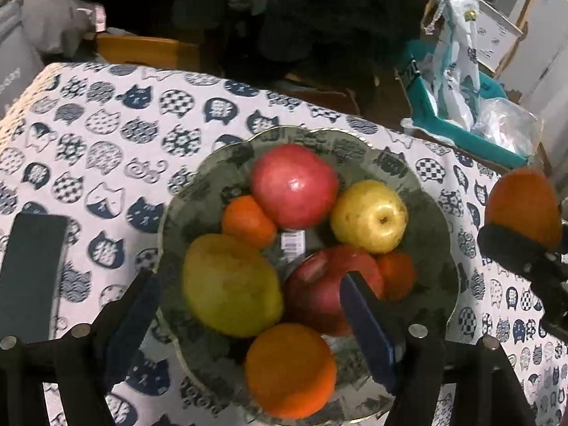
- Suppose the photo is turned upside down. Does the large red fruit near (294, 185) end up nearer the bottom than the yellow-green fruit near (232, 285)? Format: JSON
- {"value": "yes"}
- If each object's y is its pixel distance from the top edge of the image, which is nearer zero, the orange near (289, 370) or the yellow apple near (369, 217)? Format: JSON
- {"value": "the yellow apple"}
